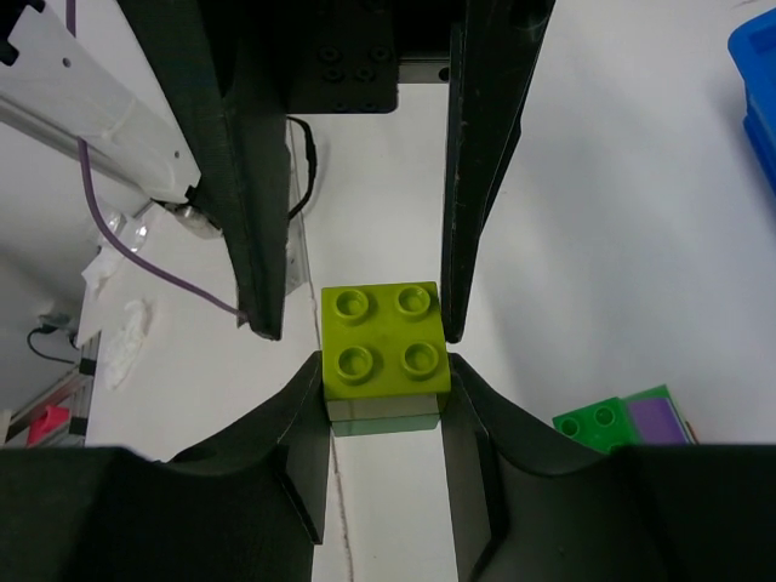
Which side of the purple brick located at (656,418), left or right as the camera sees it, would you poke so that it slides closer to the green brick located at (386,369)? Right.
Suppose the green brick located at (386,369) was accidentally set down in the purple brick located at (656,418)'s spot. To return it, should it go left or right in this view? Left.
